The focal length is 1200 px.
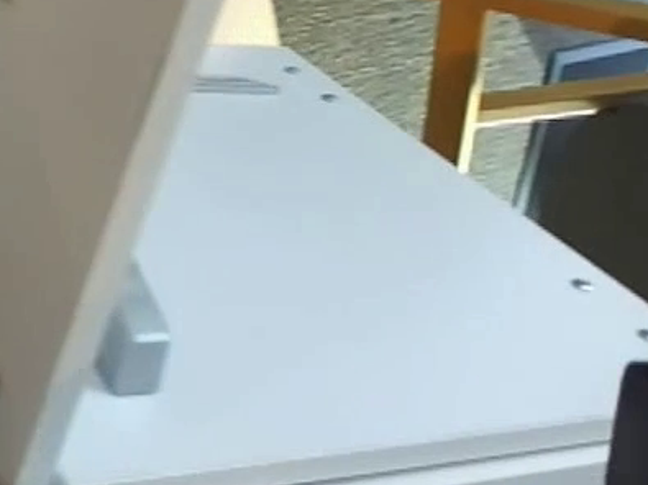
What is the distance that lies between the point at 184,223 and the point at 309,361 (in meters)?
0.08

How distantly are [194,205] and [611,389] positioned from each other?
0.485 feet

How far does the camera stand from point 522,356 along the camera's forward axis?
1.336ft

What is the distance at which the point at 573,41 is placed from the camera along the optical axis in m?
1.95

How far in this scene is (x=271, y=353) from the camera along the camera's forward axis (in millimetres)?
369

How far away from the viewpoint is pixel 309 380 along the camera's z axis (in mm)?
363

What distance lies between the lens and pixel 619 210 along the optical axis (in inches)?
59.59

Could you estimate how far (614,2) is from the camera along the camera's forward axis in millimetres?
1496

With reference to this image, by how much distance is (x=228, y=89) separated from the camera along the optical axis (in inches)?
20.86

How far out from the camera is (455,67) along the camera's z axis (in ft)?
5.27

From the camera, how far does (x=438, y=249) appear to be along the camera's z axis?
17.93 inches

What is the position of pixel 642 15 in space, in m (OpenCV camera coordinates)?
(0.350, -0.259, 1.471)

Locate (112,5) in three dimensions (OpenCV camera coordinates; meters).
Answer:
(-0.043, -0.049, 0.243)

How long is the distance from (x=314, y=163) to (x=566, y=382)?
0.14 m

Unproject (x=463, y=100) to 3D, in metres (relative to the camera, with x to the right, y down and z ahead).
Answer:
(0.173, -0.184, 1.631)
